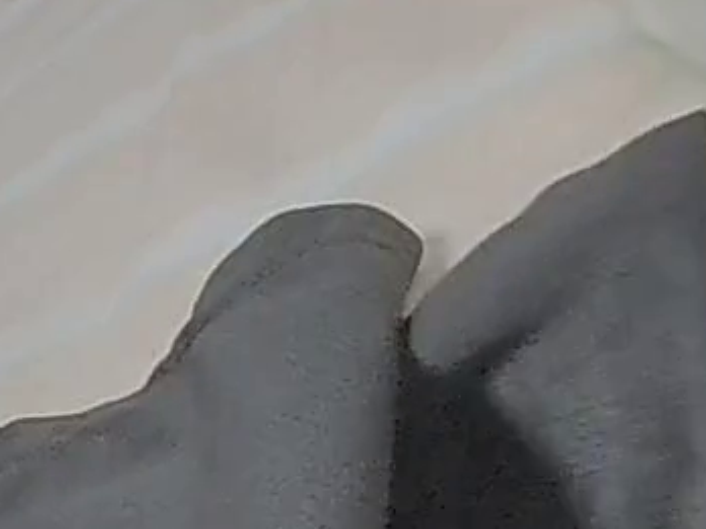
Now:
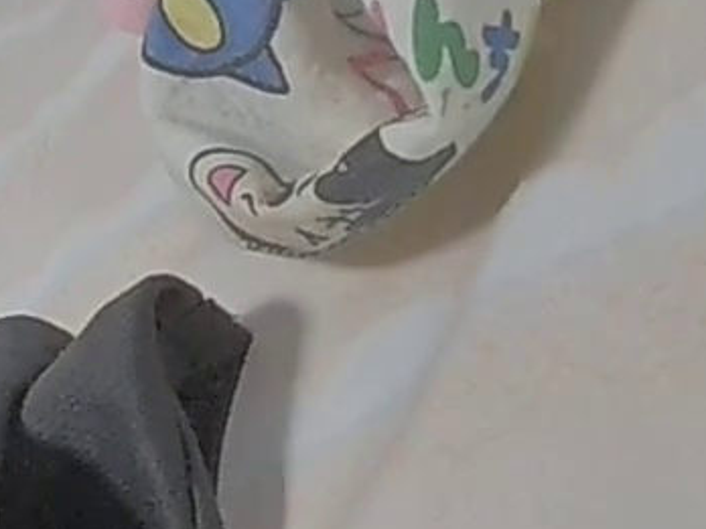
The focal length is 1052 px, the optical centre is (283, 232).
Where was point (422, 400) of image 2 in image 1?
out of view
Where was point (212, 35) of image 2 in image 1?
out of view
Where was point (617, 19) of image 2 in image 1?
out of view
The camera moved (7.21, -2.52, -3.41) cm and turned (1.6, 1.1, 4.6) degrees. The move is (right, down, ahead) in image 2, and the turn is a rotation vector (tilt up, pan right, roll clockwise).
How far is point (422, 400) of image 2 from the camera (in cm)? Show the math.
Same point in image 1: out of view, so can't triangulate
Depth: about 14.4 cm
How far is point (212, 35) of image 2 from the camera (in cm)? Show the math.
Same point in image 1: out of view, so can't triangulate
Depth: about 17.8 cm
